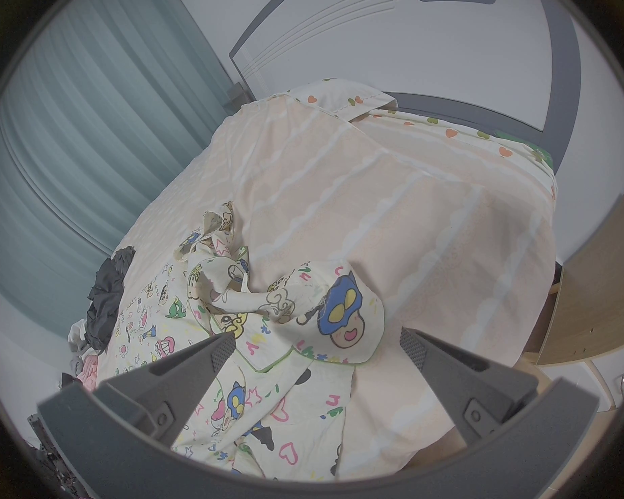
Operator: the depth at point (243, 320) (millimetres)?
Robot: 146
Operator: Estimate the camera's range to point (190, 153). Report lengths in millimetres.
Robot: 1121
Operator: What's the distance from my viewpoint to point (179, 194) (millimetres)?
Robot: 608
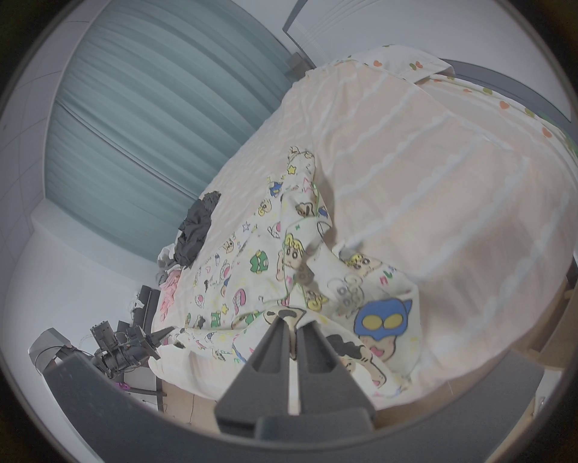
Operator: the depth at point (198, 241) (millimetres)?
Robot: 613
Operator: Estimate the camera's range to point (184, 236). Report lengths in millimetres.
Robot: 711
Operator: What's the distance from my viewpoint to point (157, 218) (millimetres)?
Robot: 1652
